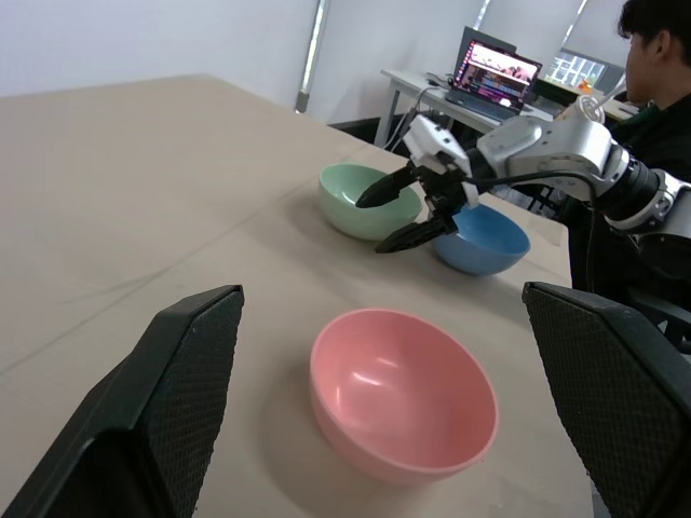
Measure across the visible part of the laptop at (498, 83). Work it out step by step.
Actual size ≈ 25.3 cm
Endpoints: (458, 67), (527, 96)
Size in pixels = √((527 − 458)² + (96 − 67)²) = 75 px
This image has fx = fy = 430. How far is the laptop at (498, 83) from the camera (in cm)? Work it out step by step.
Distance from the camera = focal length × actual size / size in pixels = 430 × 25.3 / 75 = 145.1 cm
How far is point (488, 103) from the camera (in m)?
1.469
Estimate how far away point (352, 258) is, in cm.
47.5
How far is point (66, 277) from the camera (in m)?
0.340
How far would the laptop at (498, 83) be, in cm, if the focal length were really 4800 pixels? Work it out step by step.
Distance from the camera = focal length × actual size / size in pixels = 4800 × 25.3 / 75 = 1619.2 cm
